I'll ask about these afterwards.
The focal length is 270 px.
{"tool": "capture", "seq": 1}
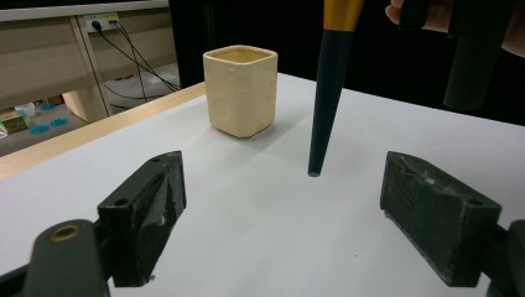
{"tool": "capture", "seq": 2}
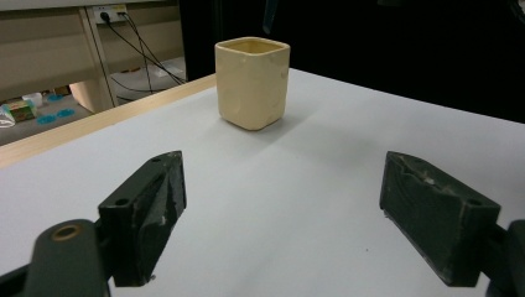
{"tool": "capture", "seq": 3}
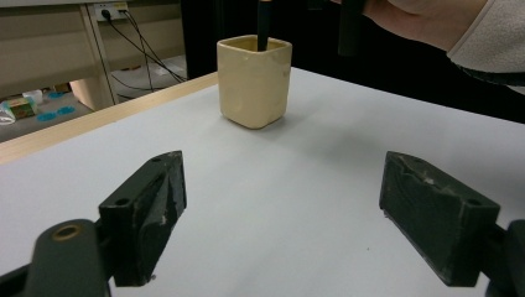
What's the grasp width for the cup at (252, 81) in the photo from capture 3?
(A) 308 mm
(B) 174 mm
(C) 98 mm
(C) 98 mm
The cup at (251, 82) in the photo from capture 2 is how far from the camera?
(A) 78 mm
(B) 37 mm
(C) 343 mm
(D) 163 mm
(C) 343 mm
